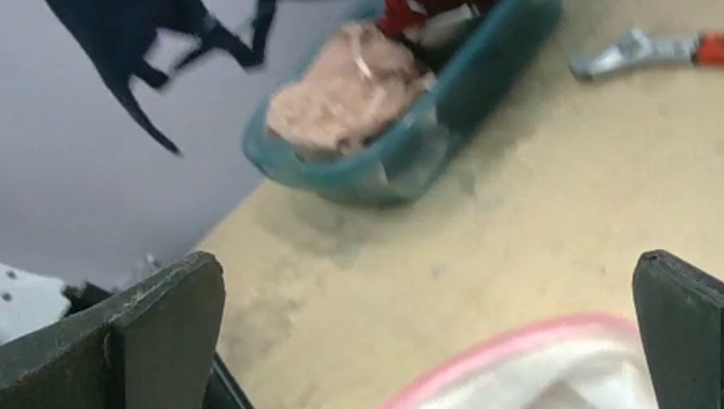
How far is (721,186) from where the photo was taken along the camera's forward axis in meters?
0.456

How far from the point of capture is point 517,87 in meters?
0.672

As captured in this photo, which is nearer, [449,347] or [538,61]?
[449,347]

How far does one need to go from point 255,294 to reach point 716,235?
42.5 cm

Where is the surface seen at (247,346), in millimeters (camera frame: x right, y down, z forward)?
(-100, 126, 645)

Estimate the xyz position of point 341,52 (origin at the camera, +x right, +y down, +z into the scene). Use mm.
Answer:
(-19, -155, 730)

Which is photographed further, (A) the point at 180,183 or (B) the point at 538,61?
(A) the point at 180,183

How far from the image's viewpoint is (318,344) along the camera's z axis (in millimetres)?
591

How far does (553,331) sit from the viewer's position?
407 millimetres

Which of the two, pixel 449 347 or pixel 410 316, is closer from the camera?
pixel 449 347

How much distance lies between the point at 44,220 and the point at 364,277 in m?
0.389

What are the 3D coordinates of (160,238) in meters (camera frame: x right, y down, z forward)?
(-0.233, 0.040, 0.860)

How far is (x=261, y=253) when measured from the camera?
73.7cm

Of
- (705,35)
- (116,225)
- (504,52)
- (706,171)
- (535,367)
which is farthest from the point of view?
(116,225)

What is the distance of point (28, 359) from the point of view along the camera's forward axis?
9.4 centimetres

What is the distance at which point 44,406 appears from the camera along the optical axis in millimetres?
86

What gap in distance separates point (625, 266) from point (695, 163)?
9.5 cm

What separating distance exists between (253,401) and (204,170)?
0.350m

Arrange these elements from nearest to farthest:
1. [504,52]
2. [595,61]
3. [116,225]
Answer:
[595,61]
[504,52]
[116,225]

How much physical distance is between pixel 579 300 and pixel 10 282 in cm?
39.1

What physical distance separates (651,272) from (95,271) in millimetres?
789

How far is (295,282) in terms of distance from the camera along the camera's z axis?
66.7 centimetres

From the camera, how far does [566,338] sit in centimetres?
40.0
